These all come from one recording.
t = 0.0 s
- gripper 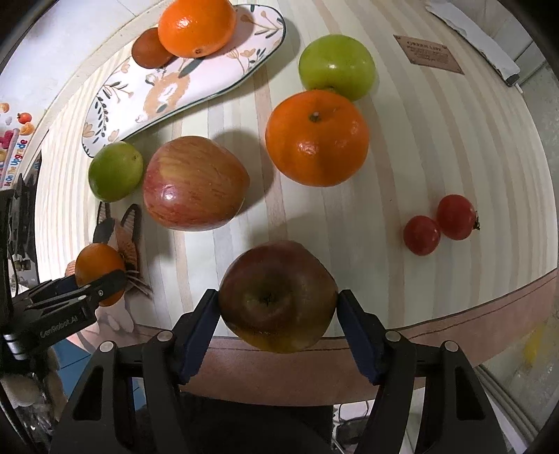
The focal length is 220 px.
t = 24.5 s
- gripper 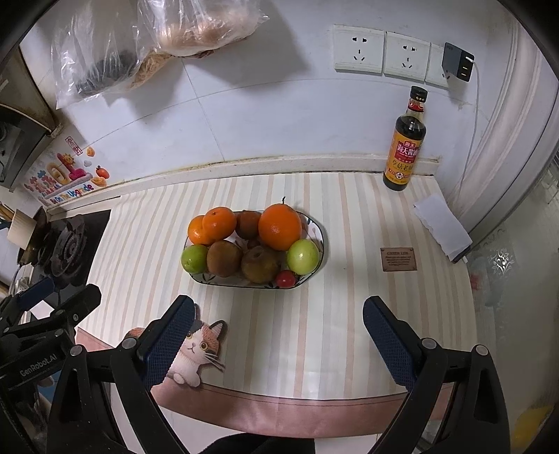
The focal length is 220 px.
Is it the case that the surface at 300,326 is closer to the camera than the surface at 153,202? Yes.
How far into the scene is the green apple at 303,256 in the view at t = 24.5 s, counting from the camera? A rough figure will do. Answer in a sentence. The estimated depth of the green apple at 303,256 in the view at t = 24.5 s from the camera is 13 in.
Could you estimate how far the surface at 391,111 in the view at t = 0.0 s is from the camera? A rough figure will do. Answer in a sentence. The surface at 391,111 in the view at t = 0.0 s is at a depth of 5 in.
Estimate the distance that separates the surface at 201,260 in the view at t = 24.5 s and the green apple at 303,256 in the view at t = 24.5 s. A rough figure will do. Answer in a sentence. Measured point to point, the surface at 201,260 in the view at t = 24.5 s and the green apple at 303,256 in the view at t = 24.5 s are 7 in apart.
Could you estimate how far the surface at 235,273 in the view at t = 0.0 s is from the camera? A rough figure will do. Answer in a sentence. In camera coordinates, the surface at 235,273 in the view at t = 0.0 s has a depth of 4 in.
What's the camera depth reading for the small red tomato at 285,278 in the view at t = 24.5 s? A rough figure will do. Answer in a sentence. Along the camera's viewing axis, the small red tomato at 285,278 in the view at t = 24.5 s is 13 in out.
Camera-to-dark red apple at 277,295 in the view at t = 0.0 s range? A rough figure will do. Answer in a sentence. The camera is separated from the dark red apple at 277,295 in the view at t = 0.0 s by 4 in.
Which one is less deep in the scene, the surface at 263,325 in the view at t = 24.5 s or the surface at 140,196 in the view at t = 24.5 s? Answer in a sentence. Comparing the surface at 263,325 in the view at t = 24.5 s with the surface at 140,196 in the view at t = 24.5 s, the nearer to the camera is the surface at 263,325 in the view at t = 24.5 s.
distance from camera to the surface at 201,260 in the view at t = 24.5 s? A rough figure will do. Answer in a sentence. The camera is separated from the surface at 201,260 in the view at t = 24.5 s by 14 in.
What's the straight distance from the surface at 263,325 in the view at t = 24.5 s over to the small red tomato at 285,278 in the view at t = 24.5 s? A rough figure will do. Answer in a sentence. The distance from the surface at 263,325 in the view at t = 24.5 s to the small red tomato at 285,278 in the view at t = 24.5 s is 4 in.
